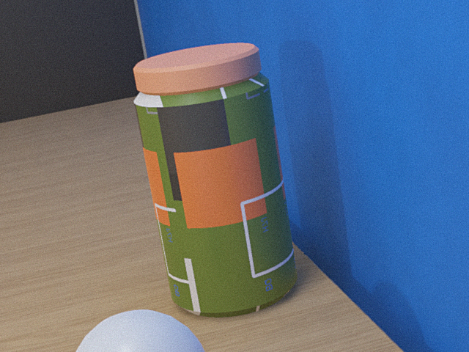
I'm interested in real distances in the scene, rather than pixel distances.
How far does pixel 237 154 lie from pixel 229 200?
0.085 ft

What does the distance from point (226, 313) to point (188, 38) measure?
0.471 meters

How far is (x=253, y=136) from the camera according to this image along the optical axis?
466 mm

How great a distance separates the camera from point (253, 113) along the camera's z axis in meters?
0.464

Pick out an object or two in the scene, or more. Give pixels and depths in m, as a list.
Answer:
- jar [215,178]: 0.462 m

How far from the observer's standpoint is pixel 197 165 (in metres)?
0.461

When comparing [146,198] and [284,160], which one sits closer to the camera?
[284,160]

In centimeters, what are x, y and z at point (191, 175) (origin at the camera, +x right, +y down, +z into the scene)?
(-2.3, 0.0, 46.3)

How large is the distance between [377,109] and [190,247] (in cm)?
12.9

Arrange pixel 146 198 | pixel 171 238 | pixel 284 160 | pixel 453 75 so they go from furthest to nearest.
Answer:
pixel 146 198
pixel 284 160
pixel 171 238
pixel 453 75

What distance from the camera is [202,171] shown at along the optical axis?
1.513 ft

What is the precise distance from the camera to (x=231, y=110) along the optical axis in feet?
1.494

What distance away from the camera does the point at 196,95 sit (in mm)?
453

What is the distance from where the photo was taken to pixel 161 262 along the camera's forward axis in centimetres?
59.2

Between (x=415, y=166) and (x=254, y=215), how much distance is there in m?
0.105

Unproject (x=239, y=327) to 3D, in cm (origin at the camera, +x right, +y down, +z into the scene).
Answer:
(0.3, 8.4, 47.7)

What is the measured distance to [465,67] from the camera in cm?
33.8

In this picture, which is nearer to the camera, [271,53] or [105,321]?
[105,321]
